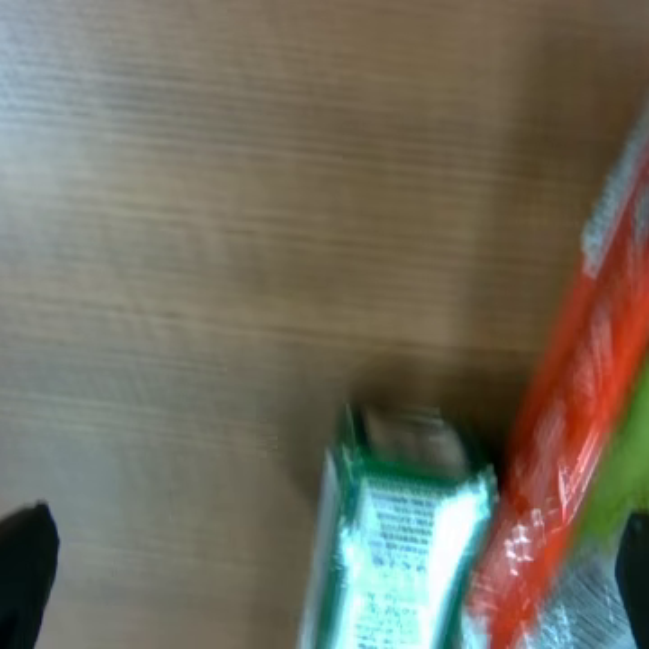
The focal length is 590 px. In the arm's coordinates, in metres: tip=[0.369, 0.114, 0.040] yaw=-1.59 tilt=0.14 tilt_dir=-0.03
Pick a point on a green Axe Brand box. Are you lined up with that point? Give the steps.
Green Axe Brand box: pixel (408, 476)
Spot straight below the gripper: (337, 439)
Error right in the image ≈ 0.015 m
Error up in the image ≈ -0.004 m
Image right, in the arm's axes = (cos(yaw), sin(yaw)) = (cos(-1.59), sin(-1.59)) = (-0.019, -1.000)
Image up, in the arm's axes = (-sin(yaw), cos(yaw)) = (1.000, -0.019)
Move = error right · image right + error up · image up = 0.015 · (-0.019, -1.000) + (-0.004) · (1.000, -0.019) = (-0.004, -0.015) m
Target = tip + move = (0.369, 0.114) + (-0.004, -0.015) = (0.365, 0.099) m
Length of the move = √((-0.004)² + (-0.015)²) = 0.016 m
Lined up (within 0.02 m)? 0.016 < 0.02, so yes
